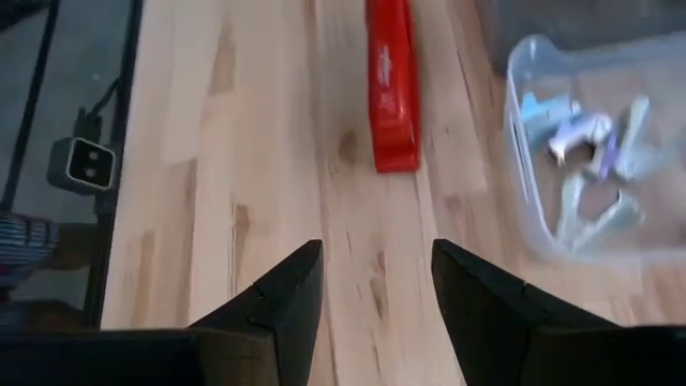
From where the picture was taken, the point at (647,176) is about 248 millimeters away.
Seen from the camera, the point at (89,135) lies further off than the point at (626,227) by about 106 millimeters.
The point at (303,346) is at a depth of 78 millimeters.
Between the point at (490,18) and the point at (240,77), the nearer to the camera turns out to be the point at (490,18).
